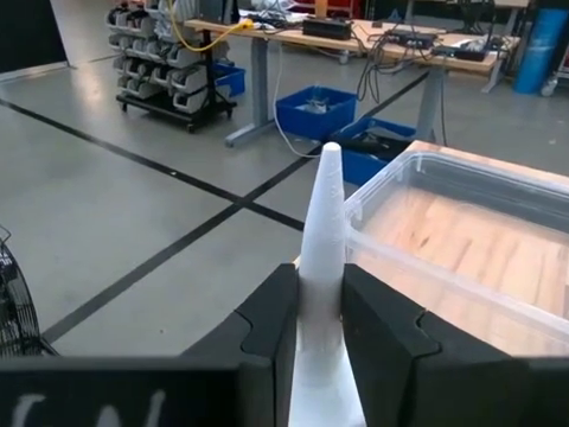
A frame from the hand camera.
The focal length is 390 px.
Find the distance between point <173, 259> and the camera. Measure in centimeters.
Somewhere near 178.0 centimeters.
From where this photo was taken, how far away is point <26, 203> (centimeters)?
It's about 218.7 centimeters away.
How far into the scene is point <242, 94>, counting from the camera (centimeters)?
The depth is 350.6 centimeters.
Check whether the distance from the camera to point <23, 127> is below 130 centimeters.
No
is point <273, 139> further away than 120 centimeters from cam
Yes
